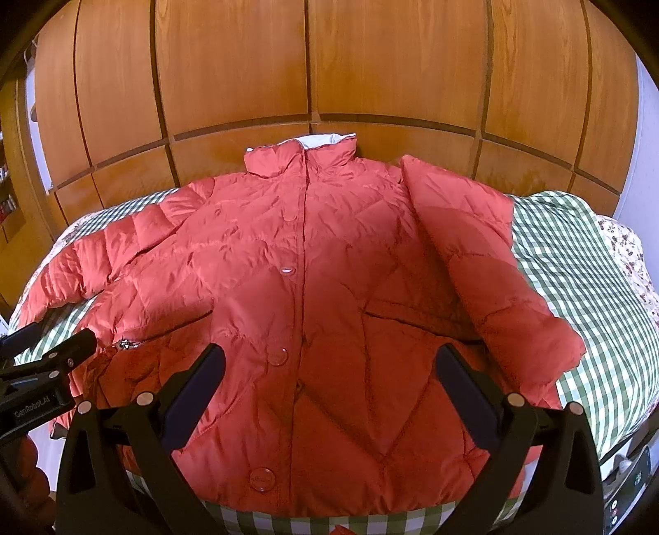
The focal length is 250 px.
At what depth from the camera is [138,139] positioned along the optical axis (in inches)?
18.88

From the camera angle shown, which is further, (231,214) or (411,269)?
(231,214)

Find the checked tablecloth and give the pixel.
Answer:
(577,255)

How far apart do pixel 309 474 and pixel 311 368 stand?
0.08m

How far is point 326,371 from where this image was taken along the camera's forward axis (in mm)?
168

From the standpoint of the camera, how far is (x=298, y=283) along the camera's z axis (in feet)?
0.79

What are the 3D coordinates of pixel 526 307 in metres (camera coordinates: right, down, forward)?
(0.149, 0.022, 0.141)

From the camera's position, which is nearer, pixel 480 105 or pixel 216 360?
pixel 216 360

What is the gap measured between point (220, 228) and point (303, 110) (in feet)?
1.08

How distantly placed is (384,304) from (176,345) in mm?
195

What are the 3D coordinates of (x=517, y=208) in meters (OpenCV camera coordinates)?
(0.407, -0.146, 0.407)

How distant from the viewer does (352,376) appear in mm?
162

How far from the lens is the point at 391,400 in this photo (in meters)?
0.14

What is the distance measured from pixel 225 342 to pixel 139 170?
676mm

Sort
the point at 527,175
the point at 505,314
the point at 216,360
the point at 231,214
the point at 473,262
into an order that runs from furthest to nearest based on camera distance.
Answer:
the point at 527,175, the point at 231,214, the point at 473,262, the point at 505,314, the point at 216,360

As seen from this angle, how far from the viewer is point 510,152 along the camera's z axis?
44.0 cm

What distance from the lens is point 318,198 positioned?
36.2cm

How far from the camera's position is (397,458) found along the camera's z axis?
0.11m

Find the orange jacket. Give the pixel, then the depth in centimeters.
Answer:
(330, 288), 23.2 centimeters
